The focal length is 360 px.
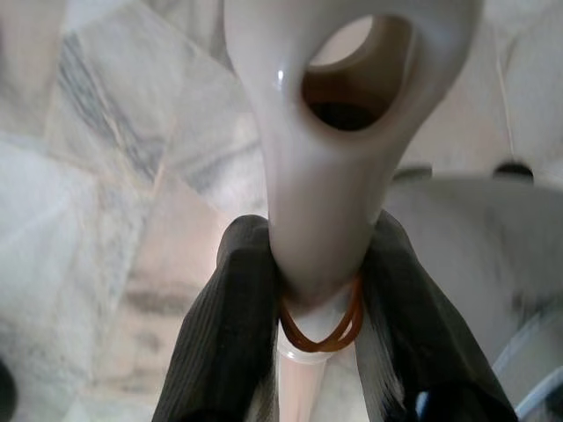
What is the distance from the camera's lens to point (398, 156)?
2.44 inches

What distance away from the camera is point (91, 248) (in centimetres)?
67.7

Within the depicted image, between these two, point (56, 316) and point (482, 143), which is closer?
point (482, 143)

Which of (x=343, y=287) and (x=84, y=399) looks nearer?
(x=343, y=287)

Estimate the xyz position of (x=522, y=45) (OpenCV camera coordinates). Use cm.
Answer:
(37.4, -25.8, 56.8)

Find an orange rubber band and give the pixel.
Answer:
[328, 345]

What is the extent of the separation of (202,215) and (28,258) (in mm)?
361

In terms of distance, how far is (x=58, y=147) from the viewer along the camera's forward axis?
648mm

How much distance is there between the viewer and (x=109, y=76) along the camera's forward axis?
62.3 cm

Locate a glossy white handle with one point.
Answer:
(307, 158)

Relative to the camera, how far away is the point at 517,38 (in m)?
0.566

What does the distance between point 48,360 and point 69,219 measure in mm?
311

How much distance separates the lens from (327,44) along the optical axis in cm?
6.6

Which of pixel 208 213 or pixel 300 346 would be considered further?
pixel 208 213

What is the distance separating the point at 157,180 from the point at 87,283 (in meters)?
0.253

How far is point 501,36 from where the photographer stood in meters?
0.567

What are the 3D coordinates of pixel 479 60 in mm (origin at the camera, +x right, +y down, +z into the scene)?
(312, -238, 575)

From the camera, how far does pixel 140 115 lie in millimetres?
629

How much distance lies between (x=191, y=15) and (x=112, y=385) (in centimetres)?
72.7
